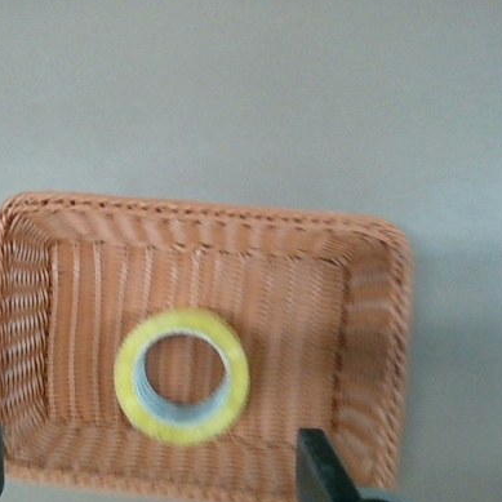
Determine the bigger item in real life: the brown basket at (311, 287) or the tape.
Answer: the brown basket
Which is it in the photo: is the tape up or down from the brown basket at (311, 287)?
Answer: down
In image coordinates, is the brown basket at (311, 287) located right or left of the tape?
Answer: right
